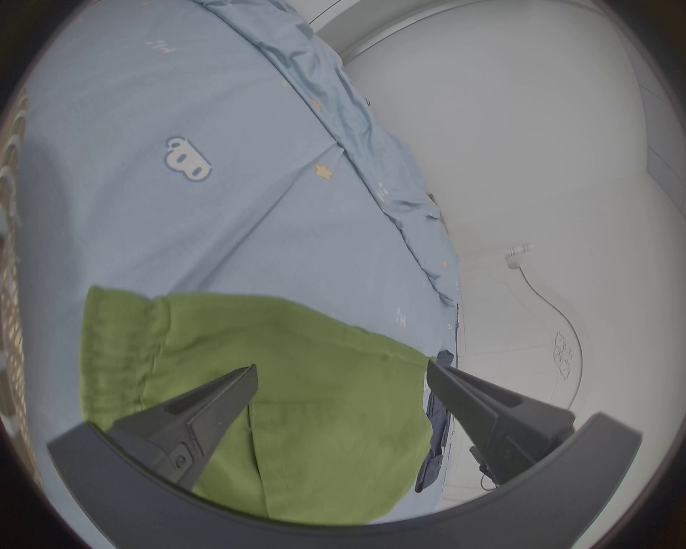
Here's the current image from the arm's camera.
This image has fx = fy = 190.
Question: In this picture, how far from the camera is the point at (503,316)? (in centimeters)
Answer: roughly 80.0 centimeters

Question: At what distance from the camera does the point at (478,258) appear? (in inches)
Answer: roughly 43.3 inches

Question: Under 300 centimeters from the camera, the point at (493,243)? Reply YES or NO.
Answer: YES

